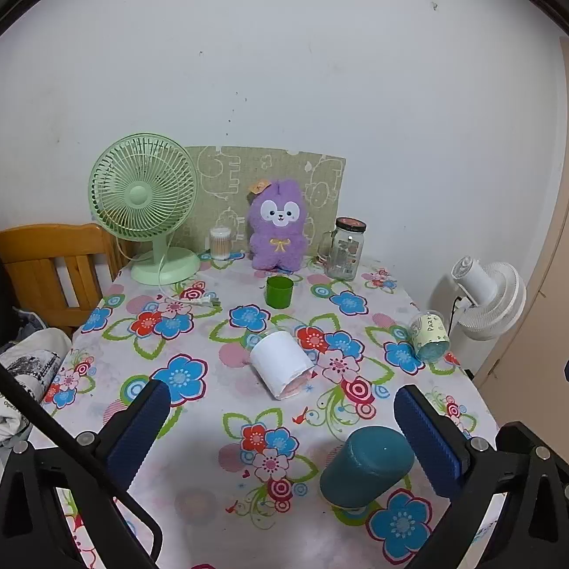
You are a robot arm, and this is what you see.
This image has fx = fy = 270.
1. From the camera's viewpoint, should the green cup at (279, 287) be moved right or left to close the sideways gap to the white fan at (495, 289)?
right
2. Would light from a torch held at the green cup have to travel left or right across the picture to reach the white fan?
right
